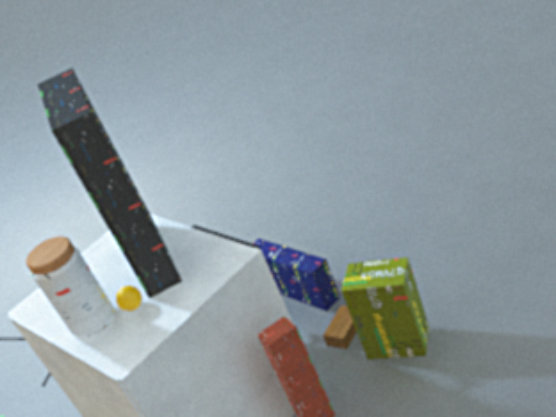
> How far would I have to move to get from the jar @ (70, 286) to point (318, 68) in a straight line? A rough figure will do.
135 cm.
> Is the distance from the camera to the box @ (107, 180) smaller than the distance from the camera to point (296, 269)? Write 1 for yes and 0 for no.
1
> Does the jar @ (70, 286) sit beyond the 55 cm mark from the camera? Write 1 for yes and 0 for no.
1
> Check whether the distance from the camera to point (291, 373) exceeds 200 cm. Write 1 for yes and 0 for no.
0
